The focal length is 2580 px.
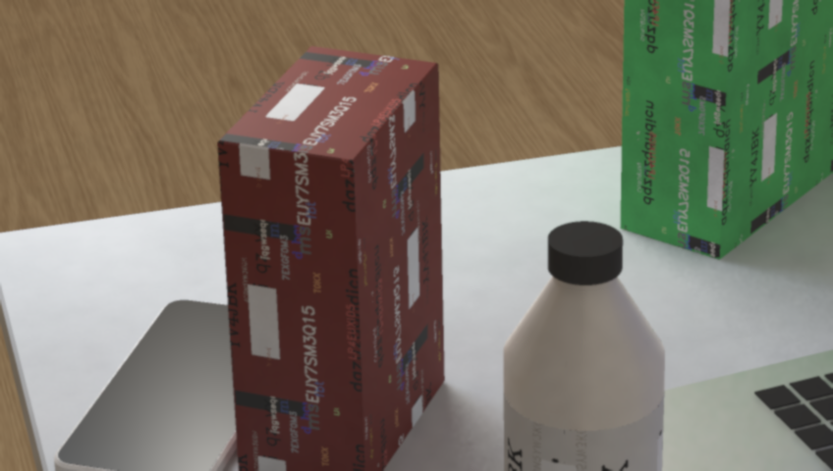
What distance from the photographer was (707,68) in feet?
4.308

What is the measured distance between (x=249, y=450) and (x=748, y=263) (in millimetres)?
317

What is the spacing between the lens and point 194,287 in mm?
1346

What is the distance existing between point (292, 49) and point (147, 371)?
83.04 inches

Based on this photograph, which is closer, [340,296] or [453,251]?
[340,296]

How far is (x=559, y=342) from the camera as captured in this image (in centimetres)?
102.1

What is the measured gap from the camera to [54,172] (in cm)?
304.5

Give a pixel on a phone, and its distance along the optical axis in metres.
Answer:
[163,400], 1.232 metres

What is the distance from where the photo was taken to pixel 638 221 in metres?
1.381

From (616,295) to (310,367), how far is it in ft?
0.590

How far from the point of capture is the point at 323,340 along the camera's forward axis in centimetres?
113.8

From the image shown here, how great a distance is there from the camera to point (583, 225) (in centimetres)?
103.2

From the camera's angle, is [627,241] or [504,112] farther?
[504,112]

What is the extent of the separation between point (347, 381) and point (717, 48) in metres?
0.291

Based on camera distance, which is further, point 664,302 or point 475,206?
point 475,206

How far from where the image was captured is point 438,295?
1227mm

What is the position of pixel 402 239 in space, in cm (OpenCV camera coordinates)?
(-0.6, 0.2, 116.5)

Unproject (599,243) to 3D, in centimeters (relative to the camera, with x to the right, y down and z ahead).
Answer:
(7.2, 0.3, 101.8)
